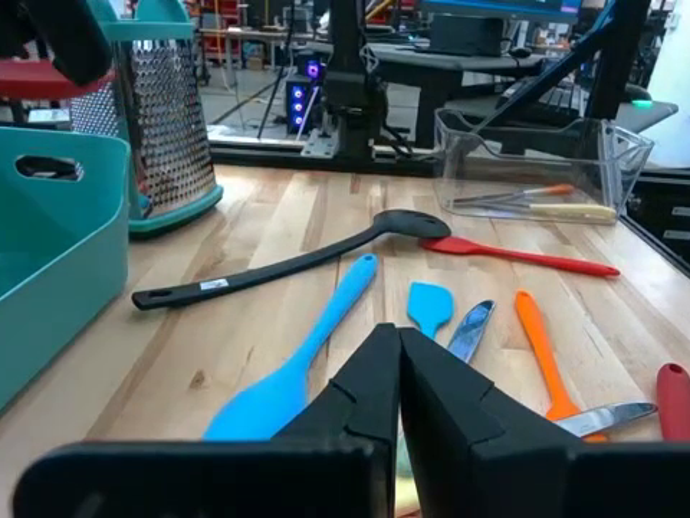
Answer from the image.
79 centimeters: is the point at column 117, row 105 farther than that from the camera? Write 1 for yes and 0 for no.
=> 0
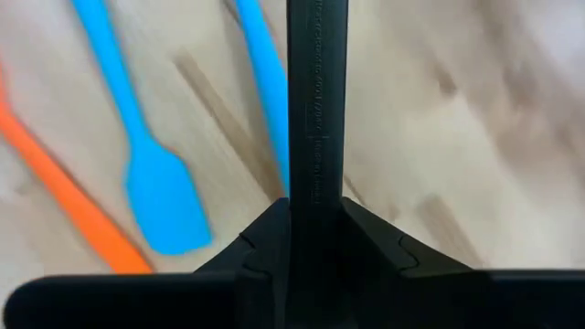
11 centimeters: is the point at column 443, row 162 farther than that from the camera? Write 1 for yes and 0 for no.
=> 1
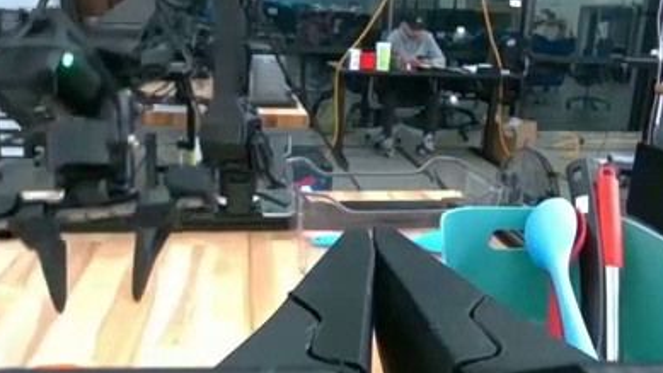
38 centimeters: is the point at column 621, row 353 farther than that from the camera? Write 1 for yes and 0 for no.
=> 1
